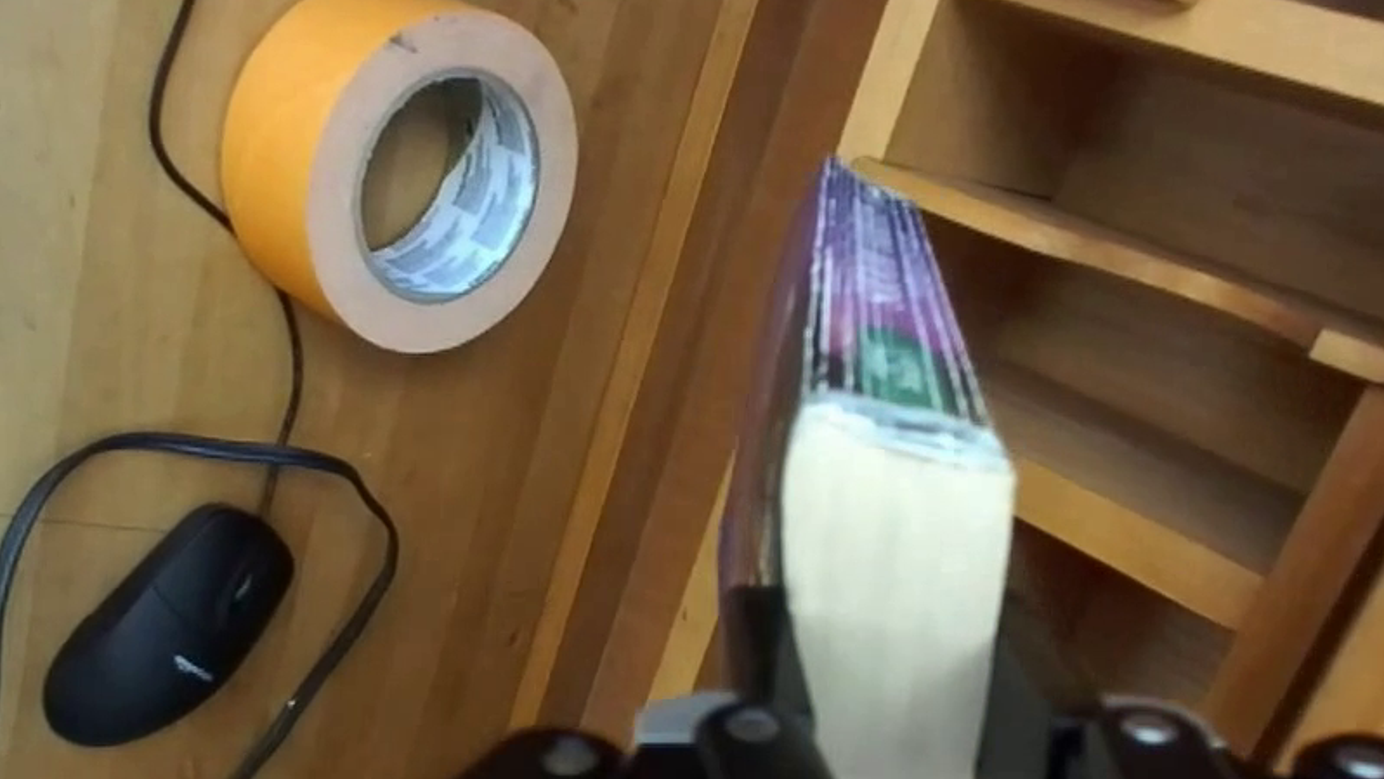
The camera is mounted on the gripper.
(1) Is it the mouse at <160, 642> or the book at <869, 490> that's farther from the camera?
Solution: The mouse.
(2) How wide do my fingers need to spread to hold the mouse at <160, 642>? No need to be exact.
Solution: 5 cm.
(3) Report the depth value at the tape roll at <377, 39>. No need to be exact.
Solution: 39 cm.
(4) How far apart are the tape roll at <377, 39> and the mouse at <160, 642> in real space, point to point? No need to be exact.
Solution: 22 cm.
